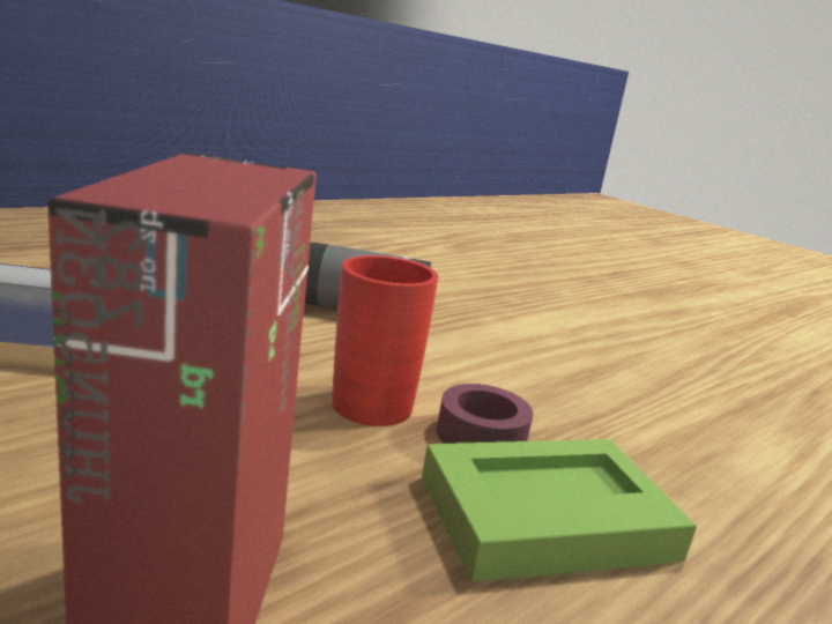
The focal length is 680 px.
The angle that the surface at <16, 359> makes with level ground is 90°.
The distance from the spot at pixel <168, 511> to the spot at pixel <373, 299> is 0.178 m.
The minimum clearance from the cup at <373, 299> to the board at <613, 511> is 0.046 m.
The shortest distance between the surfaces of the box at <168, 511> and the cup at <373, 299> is 0.096 m.
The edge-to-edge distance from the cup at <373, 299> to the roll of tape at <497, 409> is 0.015 m.
